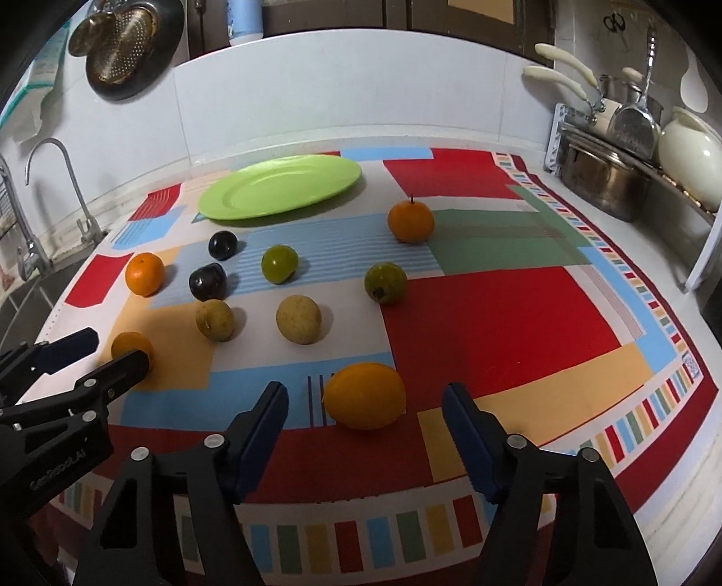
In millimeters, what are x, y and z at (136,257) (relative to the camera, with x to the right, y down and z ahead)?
(-210, -49, 187)

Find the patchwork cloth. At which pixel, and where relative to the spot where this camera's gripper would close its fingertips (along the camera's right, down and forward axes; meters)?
[497, 325], offset (0.088, -0.026, 0.043)

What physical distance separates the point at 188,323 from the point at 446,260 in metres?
0.210

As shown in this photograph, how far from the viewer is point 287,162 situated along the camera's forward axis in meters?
0.384

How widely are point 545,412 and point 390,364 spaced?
9.7 centimetres

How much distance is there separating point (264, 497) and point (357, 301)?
0.443 feet

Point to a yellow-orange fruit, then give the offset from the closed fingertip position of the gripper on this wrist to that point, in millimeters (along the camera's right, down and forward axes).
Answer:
(364, 396), offset (-1, 0, -16)

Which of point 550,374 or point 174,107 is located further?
point 174,107

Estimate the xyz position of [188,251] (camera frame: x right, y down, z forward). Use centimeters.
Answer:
(-18.8, -6.3, 24.8)

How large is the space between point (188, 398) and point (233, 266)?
0.414ft

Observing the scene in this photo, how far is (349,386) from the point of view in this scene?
11.6 cm

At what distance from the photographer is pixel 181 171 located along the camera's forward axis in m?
0.375

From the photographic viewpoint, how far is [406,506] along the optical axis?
0.100m

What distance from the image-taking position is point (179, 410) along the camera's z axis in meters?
0.130

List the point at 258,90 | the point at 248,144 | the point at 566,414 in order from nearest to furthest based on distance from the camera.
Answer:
the point at 566,414, the point at 258,90, the point at 248,144

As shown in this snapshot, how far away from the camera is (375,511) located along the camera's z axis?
99mm

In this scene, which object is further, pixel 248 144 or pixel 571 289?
pixel 248 144

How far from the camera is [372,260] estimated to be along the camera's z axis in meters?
0.221

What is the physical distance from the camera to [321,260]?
0.223m
